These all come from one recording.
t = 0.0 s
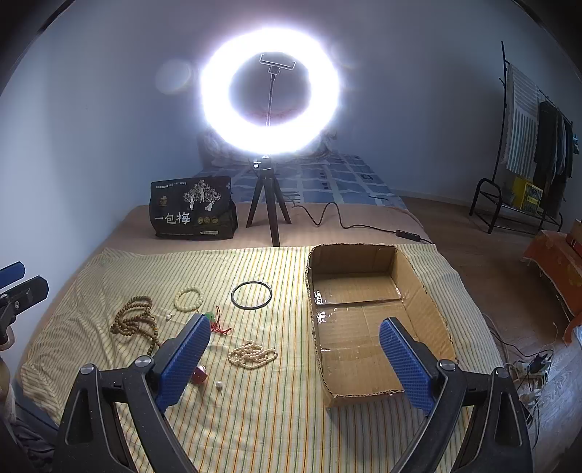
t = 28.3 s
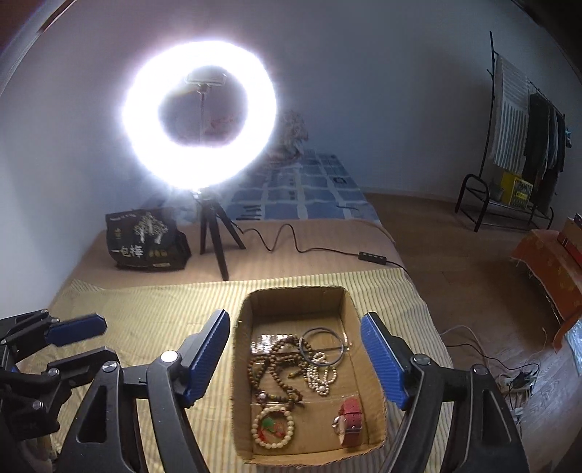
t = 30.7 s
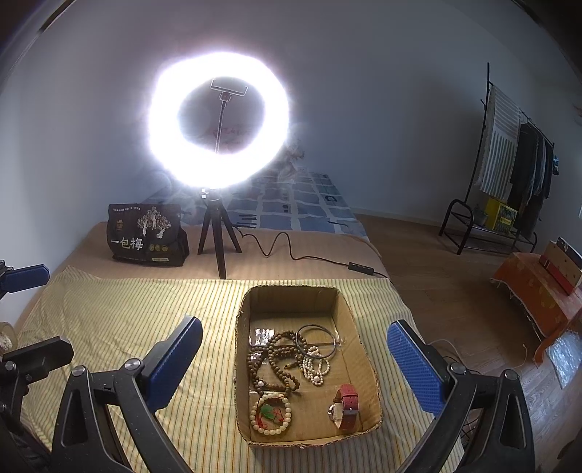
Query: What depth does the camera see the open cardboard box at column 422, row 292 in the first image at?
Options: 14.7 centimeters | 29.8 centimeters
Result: 29.8 centimeters
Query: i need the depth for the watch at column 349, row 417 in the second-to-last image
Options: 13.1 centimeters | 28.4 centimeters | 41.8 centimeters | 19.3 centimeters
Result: 19.3 centimeters
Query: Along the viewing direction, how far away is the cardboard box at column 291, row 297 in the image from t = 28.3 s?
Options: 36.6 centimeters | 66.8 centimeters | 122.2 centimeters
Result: 36.6 centimeters
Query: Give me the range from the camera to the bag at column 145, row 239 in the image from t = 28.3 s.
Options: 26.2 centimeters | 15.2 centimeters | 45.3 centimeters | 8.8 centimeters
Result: 45.3 centimeters
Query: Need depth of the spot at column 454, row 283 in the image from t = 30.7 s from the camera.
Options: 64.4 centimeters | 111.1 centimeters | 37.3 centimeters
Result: 111.1 centimeters
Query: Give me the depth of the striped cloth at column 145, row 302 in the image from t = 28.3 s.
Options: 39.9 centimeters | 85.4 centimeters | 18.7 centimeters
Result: 39.9 centimeters
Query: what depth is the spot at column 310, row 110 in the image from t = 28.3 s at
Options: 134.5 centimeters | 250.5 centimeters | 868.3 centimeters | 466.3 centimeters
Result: 134.5 centimeters
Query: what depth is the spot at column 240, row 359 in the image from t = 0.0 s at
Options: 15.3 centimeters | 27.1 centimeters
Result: 27.1 centimeters
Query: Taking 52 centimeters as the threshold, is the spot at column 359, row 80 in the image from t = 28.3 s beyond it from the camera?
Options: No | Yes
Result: Yes
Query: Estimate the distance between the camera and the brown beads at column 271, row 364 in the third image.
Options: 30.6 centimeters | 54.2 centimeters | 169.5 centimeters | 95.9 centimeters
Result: 30.6 centimeters
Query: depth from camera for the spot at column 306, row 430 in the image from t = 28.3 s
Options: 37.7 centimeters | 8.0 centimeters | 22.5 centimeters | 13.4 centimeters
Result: 22.5 centimeters
